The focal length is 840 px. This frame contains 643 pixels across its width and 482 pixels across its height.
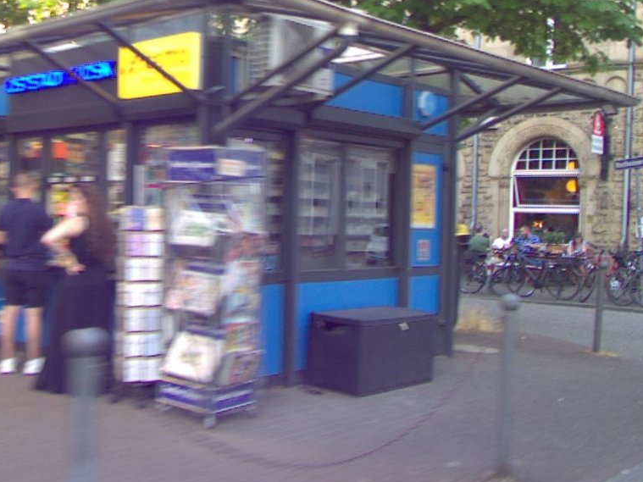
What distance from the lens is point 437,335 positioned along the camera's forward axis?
7.68m

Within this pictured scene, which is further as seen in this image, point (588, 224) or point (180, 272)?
point (588, 224)

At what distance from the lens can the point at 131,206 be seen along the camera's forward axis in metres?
5.88

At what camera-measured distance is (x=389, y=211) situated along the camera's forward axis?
8.49m

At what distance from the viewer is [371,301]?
26.3 ft

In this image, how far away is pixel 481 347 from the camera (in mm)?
9661

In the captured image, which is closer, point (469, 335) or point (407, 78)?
point (407, 78)

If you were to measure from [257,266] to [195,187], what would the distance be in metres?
1.04

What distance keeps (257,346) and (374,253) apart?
3118 mm

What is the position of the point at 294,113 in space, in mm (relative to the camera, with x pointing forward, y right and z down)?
(6719, -224, -968)

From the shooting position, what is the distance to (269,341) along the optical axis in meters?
6.87

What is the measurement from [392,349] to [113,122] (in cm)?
290

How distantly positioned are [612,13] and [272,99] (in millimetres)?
5872

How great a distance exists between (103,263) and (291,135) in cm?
183

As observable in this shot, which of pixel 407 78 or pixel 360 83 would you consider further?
pixel 407 78

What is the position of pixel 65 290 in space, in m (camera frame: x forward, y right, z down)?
(6.13, -1.91, 0.37)

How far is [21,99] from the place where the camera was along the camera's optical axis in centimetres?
759

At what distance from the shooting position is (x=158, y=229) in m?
5.98

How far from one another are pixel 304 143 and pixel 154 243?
1659mm

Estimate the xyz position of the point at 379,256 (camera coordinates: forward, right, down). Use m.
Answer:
(9.63, 0.60, 0.16)

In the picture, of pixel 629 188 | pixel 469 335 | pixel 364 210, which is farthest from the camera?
pixel 629 188

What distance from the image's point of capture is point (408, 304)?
7.96 meters

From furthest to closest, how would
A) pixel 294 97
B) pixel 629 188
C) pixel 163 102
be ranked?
pixel 629 188
pixel 294 97
pixel 163 102
